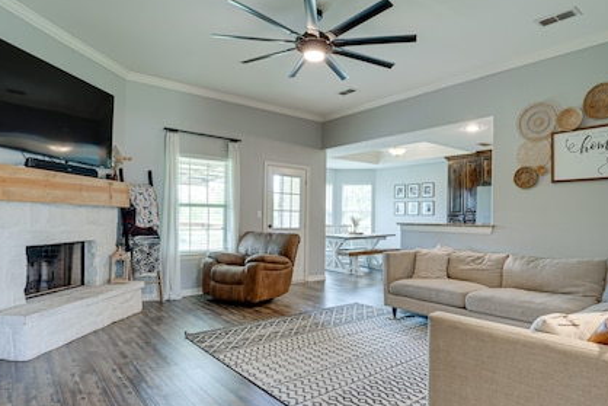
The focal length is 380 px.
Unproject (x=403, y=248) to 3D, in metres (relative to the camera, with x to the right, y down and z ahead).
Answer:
(1.44, 0.65, 5.34)

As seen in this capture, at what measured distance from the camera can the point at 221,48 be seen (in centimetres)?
424

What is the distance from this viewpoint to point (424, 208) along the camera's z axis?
9.63m

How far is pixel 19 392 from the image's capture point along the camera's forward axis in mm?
2515

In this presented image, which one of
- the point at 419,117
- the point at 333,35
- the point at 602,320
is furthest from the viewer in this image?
the point at 419,117

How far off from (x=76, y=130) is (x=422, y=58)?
381cm

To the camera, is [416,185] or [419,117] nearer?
[419,117]

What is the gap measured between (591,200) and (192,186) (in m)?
4.89

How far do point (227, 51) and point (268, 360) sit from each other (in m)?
3.23

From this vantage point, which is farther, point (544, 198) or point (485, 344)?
point (544, 198)

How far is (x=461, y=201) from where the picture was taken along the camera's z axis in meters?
8.03

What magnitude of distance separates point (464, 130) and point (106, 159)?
16.7 feet

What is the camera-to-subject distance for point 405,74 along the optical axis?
15.8 feet

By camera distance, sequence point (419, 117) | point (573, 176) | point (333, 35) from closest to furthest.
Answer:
point (333, 35) → point (573, 176) → point (419, 117)

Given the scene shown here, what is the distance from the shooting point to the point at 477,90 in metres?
4.62

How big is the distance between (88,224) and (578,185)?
5160mm

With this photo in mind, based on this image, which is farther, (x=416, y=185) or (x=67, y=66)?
(x=416, y=185)

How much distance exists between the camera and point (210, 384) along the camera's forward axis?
2614 millimetres

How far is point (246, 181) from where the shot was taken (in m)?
6.12

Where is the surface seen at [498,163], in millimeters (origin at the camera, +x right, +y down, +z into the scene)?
(2302, -457, 4384)

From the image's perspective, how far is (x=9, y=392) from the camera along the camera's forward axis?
2515 millimetres

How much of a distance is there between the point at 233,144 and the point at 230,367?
146 inches

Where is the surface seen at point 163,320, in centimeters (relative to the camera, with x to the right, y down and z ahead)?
(-150, 128, 417)
